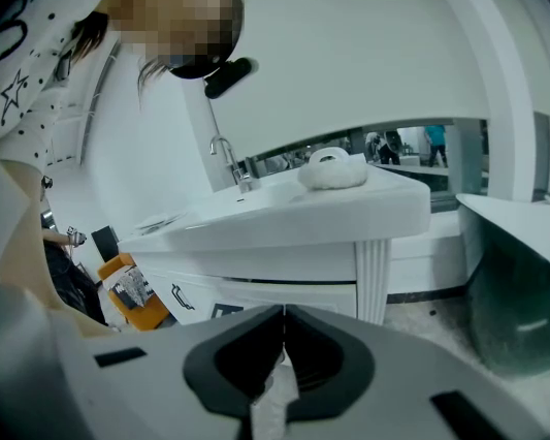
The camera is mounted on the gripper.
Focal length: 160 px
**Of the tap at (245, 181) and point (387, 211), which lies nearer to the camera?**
Point (387, 211)

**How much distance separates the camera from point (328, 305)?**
23.8 centimeters

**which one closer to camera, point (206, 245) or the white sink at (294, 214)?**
The white sink at (294, 214)

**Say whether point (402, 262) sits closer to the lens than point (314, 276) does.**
No

